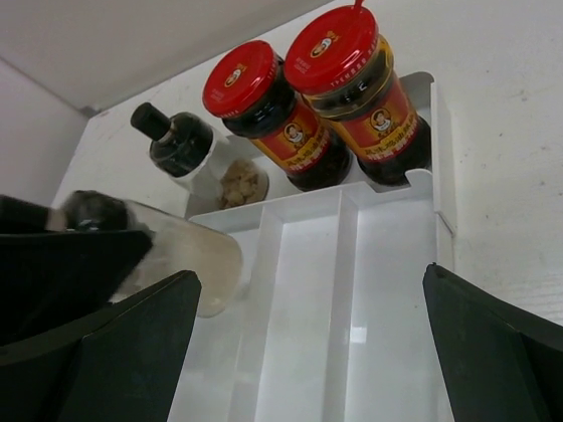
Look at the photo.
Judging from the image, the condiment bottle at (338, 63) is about fourteen centimetres long.
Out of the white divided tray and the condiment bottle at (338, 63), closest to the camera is the condiment bottle.
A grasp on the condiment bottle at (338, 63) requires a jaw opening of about six centimetres.
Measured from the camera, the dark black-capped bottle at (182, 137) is thirty-four centimetres away.
